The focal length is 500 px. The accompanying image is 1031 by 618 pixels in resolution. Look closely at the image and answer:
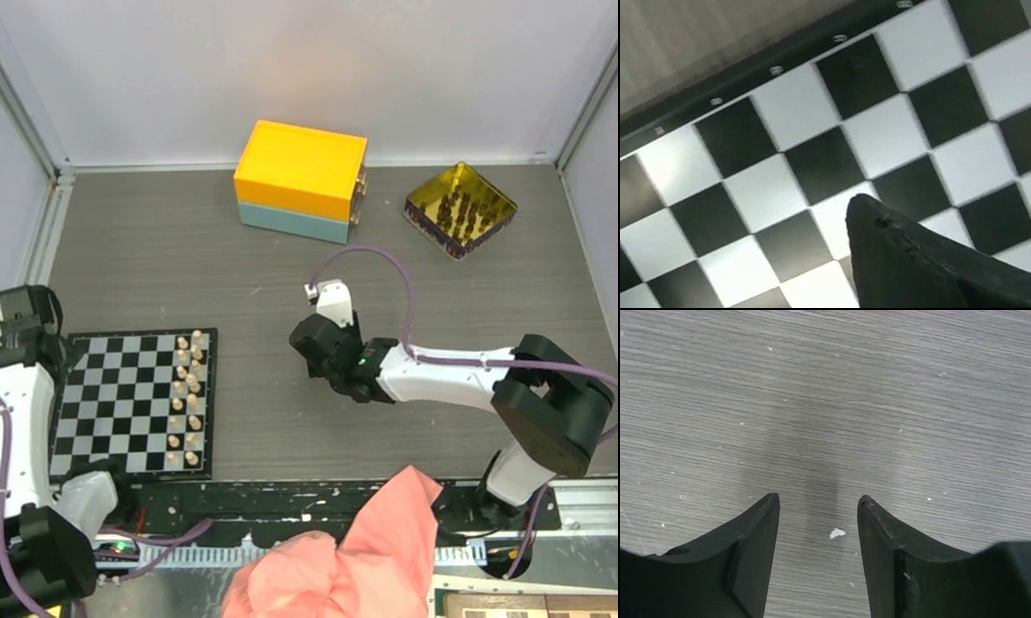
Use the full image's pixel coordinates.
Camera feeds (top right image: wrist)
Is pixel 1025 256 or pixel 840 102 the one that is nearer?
pixel 840 102

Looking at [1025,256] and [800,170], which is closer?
[800,170]

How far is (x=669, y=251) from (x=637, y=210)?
0.027 m

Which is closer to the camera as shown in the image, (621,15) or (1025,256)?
(621,15)

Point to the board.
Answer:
(917, 128)

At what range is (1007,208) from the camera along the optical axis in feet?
0.860

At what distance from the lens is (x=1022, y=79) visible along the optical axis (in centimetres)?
24.7

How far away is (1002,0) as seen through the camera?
23.6 cm

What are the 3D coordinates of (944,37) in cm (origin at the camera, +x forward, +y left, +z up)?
(23.7, -5.2, 5.2)

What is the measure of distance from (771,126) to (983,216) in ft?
0.367

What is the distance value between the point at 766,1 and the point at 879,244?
15.4 centimetres

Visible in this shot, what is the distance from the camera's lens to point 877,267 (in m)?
0.123

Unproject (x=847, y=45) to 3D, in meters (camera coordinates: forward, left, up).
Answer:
(0.232, -0.009, 0.049)

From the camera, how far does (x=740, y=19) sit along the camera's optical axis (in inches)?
9.35

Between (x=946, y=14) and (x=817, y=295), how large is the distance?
0.488 feet

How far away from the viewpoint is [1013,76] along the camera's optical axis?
24.6cm

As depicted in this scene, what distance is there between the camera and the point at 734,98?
0.231m

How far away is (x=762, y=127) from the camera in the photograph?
0.236 meters
